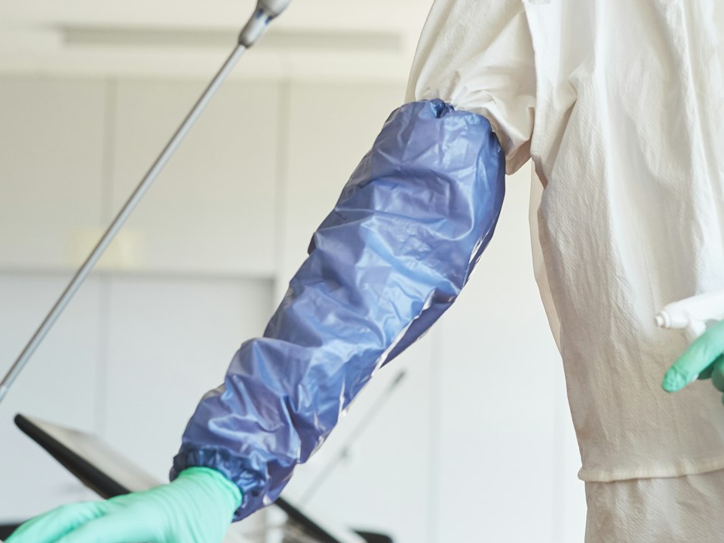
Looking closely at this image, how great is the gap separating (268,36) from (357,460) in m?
1.97

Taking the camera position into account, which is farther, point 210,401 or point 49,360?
point 49,360

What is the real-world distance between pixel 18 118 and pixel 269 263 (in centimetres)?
142

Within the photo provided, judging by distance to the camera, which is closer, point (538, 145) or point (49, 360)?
point (538, 145)

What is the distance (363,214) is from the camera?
43.5 inches

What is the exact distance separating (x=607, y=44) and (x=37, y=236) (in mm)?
4708

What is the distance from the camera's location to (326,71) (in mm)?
5328

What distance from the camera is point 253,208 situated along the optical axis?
5.41 meters

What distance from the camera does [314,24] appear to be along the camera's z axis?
187 inches

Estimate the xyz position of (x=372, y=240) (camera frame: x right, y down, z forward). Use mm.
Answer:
(11, -29, 1077)

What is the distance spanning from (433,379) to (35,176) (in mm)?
2161

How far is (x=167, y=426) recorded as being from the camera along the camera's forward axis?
5371mm

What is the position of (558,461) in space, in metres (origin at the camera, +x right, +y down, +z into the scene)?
(0.92, 0.89, 5.21)

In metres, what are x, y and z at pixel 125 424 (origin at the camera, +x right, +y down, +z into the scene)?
(-1.14, 0.74, 5.38)

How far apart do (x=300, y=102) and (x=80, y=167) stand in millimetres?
1116

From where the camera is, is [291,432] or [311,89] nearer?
[291,432]

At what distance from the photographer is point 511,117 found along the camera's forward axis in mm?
1145

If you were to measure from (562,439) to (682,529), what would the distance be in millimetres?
4306

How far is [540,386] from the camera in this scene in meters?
5.27

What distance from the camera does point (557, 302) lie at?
1.15 meters

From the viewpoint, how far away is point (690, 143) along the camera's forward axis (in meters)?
1.02
